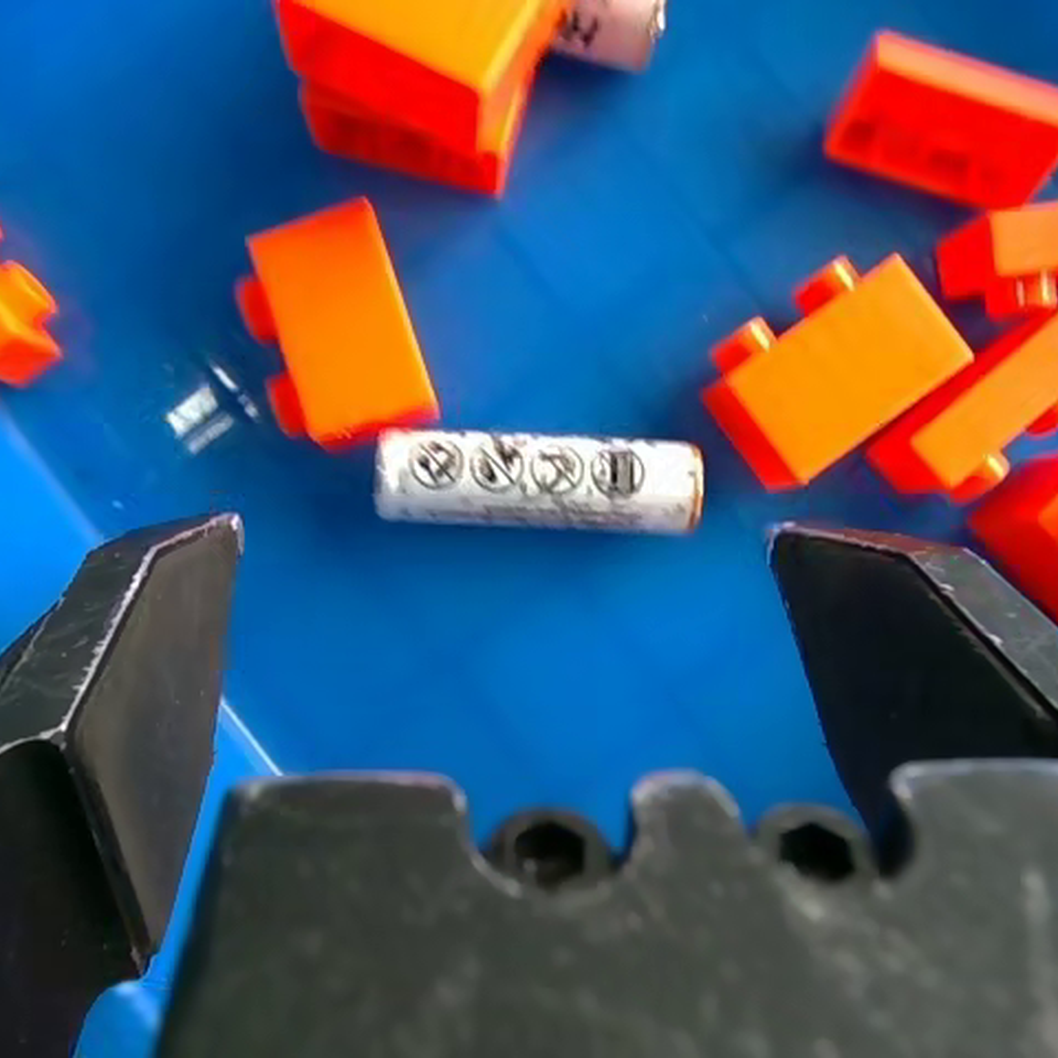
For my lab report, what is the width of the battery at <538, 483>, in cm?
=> 1.6 centimetres
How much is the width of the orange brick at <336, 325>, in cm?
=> 2.2 centimetres
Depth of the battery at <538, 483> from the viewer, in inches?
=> 5.7 inches
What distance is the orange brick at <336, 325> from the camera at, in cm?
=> 14.7 centimetres
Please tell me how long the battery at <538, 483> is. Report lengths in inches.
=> 2.2 inches
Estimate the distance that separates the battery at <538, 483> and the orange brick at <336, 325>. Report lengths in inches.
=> 1.7 inches
